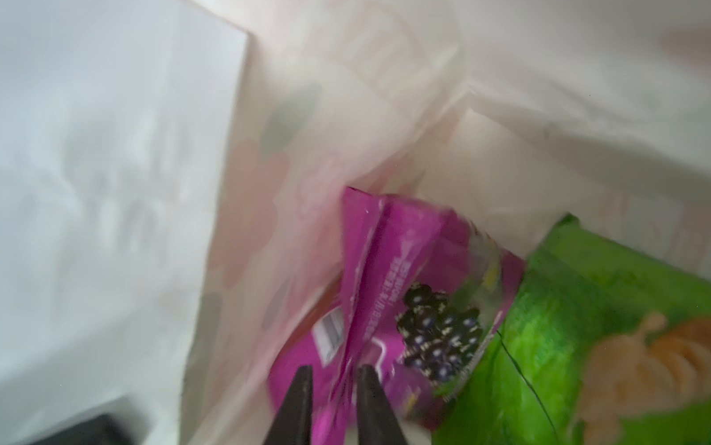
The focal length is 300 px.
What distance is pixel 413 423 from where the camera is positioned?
14.8cm

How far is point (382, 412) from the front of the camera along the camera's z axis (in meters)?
0.074

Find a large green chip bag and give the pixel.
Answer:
(608, 367)

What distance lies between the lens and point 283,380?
162 millimetres

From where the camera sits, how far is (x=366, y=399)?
7.8 cm

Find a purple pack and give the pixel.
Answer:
[382, 283]
